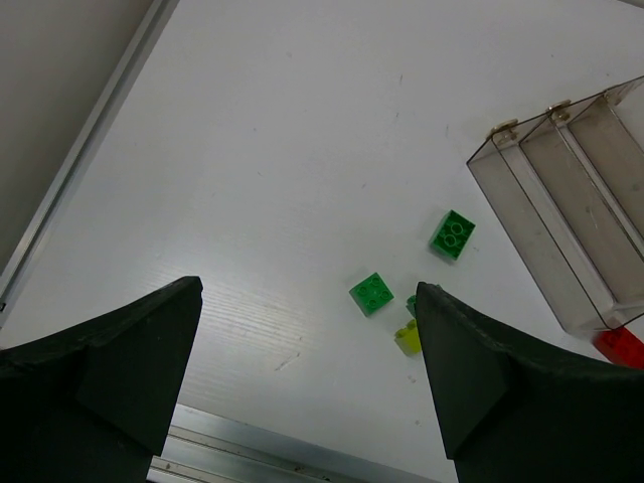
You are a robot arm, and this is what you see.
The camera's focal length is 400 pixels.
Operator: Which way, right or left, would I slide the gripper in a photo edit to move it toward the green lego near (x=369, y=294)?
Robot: Right.
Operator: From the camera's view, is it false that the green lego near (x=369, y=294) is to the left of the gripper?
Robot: Yes.
